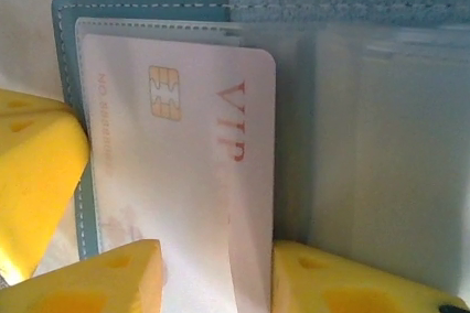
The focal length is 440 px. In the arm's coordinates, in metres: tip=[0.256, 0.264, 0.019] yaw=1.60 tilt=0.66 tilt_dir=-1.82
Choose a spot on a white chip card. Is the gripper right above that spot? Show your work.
White chip card: pixel (182, 161)
Where the gripper would land: (224, 255)
Error right in the picture: about -0.011 m
Error up in the picture: about 0.019 m
Picture right, in the arm's axes = (cos(yaw), sin(yaw)) = (cos(1.60), sin(1.60)) = (-0.029, 1.000)
Picture up, in the arm's axes = (-sin(yaw), cos(yaw)) = (-1.000, -0.029)
Move = error right * picture right + error up * picture up = -0.011 * (-0.029, 1.000) + 0.019 * (-1.000, -0.029) = (-0.019, -0.012) m
Goal = tip + move = (0.256, 0.264) + (-0.019, -0.012) = (0.237, 0.252) m
Distance to move = sqrt((-0.019)^2 + (-0.012)^2) = 0.022 m
Lined up (within 0.02 m)? 0.022 >= 0.02, so no
